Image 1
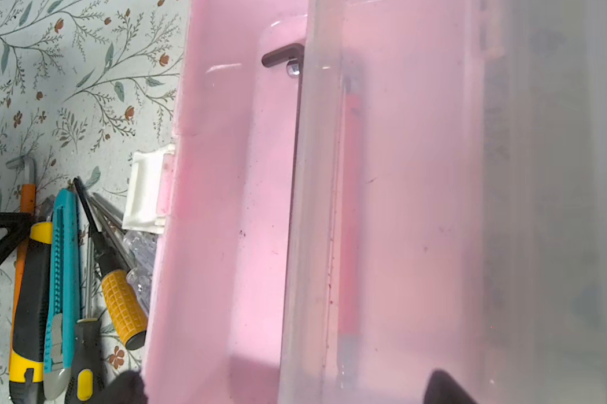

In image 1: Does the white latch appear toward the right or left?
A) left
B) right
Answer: A
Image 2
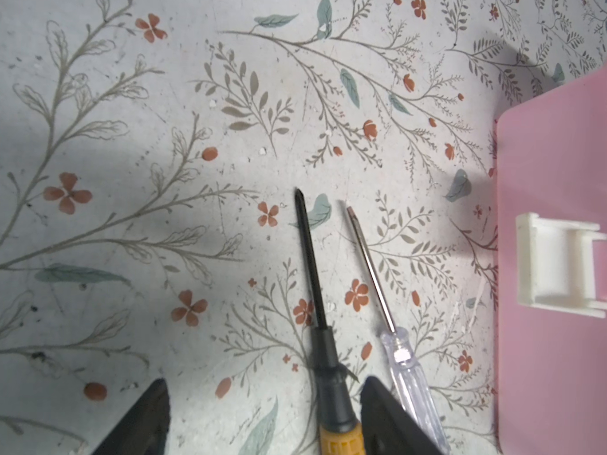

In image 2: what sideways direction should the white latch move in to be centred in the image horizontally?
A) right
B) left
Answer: B
